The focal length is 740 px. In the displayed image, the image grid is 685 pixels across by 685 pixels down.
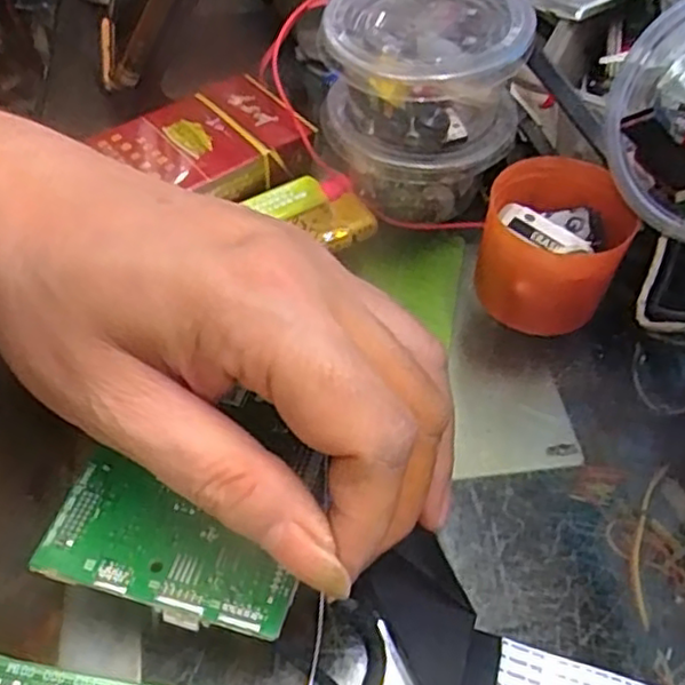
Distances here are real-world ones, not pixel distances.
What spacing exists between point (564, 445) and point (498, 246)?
0.088 m

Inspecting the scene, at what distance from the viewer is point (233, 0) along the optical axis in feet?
1.486

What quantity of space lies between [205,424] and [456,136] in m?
0.175

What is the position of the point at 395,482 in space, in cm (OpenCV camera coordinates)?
(1.2, 3.2, 16.8)

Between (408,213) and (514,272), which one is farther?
(408,213)

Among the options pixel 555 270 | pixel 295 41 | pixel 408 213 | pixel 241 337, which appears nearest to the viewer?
pixel 241 337

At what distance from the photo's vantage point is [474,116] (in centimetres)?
30.4

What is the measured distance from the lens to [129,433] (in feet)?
0.573

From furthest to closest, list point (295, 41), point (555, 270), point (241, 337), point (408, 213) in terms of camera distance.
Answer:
point (295, 41)
point (408, 213)
point (555, 270)
point (241, 337)

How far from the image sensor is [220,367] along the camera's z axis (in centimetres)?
16.9

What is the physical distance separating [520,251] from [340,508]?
0.127m

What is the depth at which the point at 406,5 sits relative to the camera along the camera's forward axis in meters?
0.299

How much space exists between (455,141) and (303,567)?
184 millimetres

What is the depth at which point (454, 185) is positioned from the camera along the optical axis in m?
0.314

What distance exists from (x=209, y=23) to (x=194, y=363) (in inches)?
12.26

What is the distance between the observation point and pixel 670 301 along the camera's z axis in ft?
0.905

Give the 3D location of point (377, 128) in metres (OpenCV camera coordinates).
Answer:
(0.014, -0.085, 0.296)

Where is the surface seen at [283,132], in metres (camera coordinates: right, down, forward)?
(-0.026, -0.092, 0.324)

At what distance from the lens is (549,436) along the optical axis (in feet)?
0.967

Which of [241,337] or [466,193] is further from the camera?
[466,193]

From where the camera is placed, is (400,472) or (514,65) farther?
(514,65)

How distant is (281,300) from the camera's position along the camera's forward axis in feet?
0.546

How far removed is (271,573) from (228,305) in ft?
0.265
